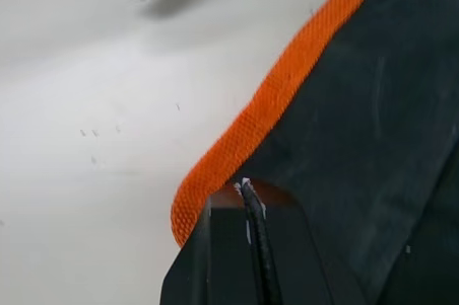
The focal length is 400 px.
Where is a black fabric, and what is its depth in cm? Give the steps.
Location: (362, 144)
Edges: (316, 67), (457, 140)
Size in pixels = √((457 - 316)² + (140 - 67)²) = 159 px
Real size ≈ 4.5 cm
Distance from the camera = focal length · real size / size in pixels = 400 · 4.5 / 159 = 11.3 cm
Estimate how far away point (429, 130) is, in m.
0.109
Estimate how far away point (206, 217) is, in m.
0.074
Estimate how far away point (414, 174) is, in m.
0.103
